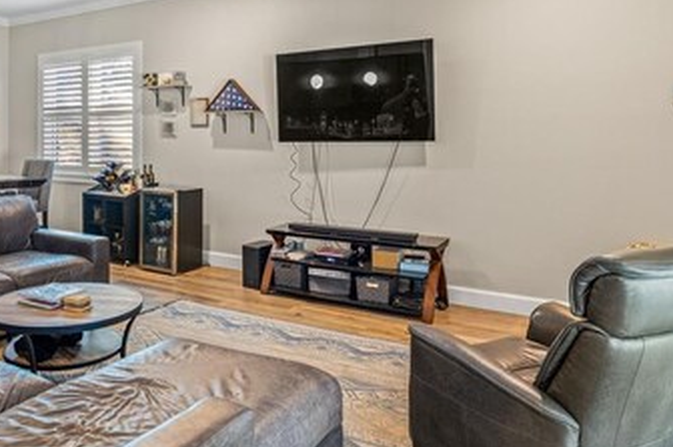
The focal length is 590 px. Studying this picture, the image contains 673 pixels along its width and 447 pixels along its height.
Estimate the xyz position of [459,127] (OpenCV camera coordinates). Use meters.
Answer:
(0.91, -0.76, 4.66)

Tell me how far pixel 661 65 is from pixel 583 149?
70 centimetres

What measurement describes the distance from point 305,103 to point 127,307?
2668 millimetres

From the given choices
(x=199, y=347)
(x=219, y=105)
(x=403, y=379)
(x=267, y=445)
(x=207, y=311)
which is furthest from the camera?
(x=219, y=105)

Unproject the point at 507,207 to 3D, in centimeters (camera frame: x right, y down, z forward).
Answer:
(122, -15, 461)

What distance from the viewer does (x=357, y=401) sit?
122 inches

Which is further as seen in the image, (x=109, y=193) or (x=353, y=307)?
(x=109, y=193)

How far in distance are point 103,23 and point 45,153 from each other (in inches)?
73.7

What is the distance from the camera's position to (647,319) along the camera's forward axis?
1.91 metres

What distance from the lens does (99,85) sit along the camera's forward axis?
20.7ft

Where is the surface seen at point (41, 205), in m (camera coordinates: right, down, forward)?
(-3.13, -0.18, 5.86)

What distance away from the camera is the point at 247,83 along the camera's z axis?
17.7ft

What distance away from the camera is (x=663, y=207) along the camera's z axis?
4.22 meters

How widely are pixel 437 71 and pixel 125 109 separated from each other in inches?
137

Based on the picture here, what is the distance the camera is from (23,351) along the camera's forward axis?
285cm

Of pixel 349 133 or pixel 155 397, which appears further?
pixel 349 133

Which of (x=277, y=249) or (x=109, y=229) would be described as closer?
(x=277, y=249)

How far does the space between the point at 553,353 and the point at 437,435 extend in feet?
1.91

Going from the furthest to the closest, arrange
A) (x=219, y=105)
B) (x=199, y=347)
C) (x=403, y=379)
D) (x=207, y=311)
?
(x=219, y=105), (x=207, y=311), (x=403, y=379), (x=199, y=347)

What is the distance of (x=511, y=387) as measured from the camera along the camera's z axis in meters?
2.06

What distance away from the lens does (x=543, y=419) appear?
199cm

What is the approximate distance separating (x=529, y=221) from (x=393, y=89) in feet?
4.52

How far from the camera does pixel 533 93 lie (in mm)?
4425
